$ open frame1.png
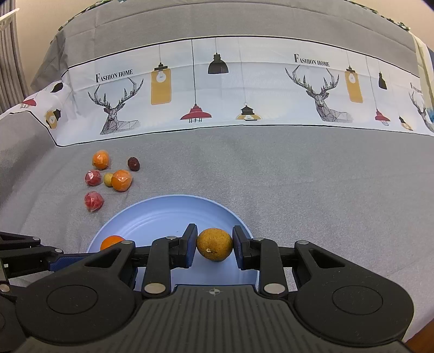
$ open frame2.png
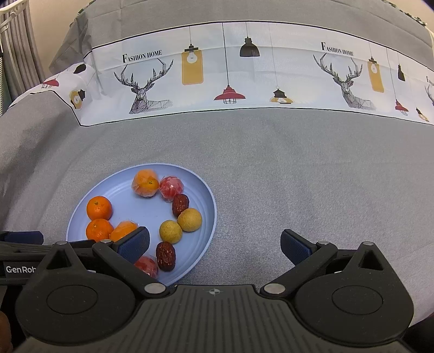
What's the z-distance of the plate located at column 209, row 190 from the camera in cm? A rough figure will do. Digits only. 25
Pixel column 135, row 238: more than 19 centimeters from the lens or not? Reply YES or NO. NO
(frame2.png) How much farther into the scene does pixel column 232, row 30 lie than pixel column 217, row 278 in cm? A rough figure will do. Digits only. 28
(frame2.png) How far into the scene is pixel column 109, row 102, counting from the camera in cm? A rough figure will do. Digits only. 55
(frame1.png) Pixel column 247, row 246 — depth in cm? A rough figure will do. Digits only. 10
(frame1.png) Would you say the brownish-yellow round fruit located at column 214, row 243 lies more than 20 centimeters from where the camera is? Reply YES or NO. NO
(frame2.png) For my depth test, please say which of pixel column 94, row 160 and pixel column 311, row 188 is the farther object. pixel column 94, row 160
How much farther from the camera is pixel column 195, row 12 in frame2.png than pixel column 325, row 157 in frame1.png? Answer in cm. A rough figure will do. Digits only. 9
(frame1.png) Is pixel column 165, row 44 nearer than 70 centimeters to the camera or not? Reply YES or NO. YES
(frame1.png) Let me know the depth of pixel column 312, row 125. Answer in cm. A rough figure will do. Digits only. 47
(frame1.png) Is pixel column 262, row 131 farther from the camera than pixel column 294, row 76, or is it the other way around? pixel column 294, row 76
